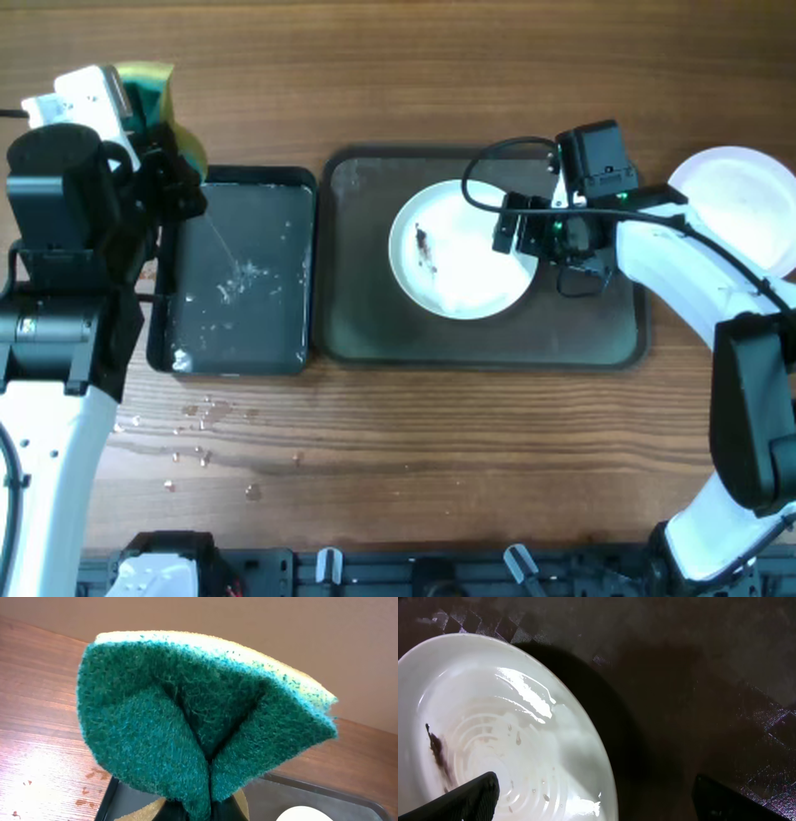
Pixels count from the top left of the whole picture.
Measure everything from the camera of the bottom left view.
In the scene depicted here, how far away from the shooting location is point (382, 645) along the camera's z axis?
0.431m

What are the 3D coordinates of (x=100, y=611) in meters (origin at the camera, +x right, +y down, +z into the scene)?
(-0.215, -0.214, 0.460)

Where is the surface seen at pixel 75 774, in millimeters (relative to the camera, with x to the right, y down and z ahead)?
(-208, 110, 355)

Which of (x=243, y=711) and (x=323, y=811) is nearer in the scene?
(x=243, y=711)

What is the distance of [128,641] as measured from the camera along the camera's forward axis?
0.050 meters

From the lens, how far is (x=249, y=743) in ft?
0.203

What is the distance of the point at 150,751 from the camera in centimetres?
6.3

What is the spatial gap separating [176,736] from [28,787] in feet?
1.261

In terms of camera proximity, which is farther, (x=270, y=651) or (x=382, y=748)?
(x=382, y=748)

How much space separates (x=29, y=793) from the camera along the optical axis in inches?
12.70

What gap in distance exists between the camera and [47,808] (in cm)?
31.7

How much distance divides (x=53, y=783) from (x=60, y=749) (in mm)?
59

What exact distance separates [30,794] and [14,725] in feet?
0.439

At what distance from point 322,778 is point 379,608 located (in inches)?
14.34

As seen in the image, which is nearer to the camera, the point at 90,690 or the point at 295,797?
the point at 90,690

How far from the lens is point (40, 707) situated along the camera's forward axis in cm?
40.6

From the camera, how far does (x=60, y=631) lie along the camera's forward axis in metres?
0.518
